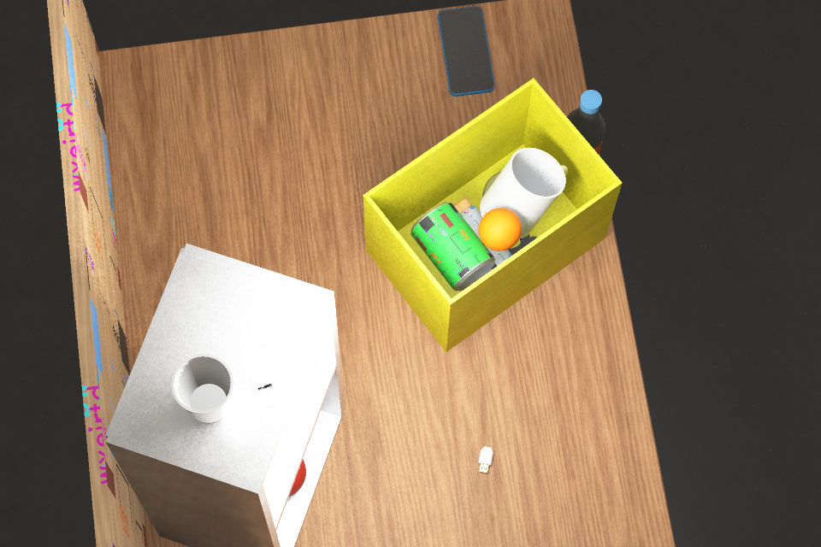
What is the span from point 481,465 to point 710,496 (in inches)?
30.61

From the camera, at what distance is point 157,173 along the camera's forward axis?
2.881 meters

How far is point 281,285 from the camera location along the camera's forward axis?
7.406ft

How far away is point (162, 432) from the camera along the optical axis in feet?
7.206

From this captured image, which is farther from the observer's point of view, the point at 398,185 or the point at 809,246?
the point at 809,246

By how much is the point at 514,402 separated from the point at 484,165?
0.365m

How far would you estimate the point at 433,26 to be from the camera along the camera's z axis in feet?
9.736

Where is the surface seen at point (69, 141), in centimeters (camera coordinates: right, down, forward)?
(-44.2, -17.1, 246.7)

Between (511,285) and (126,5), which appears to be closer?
(511,285)

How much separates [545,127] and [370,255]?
12.75 inches

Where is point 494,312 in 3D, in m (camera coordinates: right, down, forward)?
(0.123, 0.057, 2.781)

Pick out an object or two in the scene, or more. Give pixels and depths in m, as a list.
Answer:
- can (452, 246): 2.667 m
- mug (527, 187): 2.780 m

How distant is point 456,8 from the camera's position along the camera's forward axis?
296.9 centimetres

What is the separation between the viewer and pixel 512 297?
2780 millimetres

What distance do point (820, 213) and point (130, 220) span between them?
1372 mm

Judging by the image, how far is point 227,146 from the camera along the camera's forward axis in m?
2.897

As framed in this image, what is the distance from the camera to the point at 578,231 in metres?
2.709
